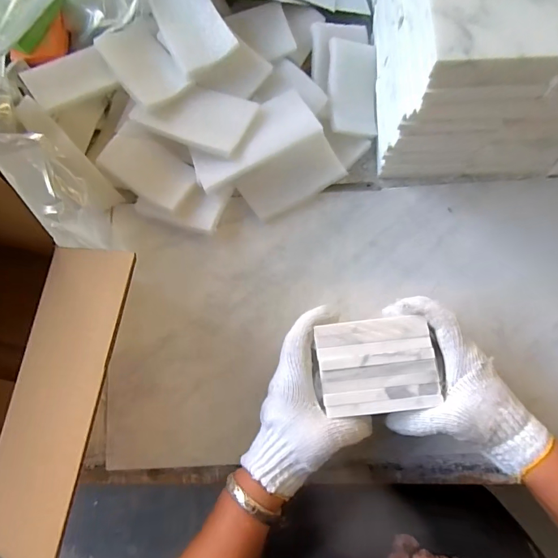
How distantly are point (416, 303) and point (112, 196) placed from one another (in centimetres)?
37.0

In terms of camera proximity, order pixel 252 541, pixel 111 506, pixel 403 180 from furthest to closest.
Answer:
1. pixel 111 506
2. pixel 403 180
3. pixel 252 541

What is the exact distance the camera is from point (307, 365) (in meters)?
0.361

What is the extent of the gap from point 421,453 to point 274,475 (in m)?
0.188

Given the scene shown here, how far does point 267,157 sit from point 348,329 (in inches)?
8.33

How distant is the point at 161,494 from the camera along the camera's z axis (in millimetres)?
1220

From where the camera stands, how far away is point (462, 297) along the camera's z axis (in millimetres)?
463

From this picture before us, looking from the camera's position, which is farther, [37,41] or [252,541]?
[37,41]

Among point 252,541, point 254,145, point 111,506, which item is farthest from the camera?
point 111,506

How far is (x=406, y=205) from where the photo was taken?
19.07 inches

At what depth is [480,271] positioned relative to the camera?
46.8 cm

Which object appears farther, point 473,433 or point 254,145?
point 254,145

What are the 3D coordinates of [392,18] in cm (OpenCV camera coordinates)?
(11.6, -26.6, 41.7)

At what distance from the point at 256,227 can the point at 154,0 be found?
0.952ft

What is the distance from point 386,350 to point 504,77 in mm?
243

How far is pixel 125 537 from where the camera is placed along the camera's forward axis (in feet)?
3.917

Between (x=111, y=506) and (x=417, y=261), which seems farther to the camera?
(x=111, y=506)

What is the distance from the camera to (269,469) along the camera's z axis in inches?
13.48

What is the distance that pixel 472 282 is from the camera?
0.466 meters

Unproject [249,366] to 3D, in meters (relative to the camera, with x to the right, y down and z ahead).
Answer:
(-0.032, 0.097, 0.454)

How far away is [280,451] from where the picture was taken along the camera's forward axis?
0.345 metres

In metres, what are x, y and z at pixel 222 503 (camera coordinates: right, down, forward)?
(-0.047, 0.188, 0.341)

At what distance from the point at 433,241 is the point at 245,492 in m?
0.332
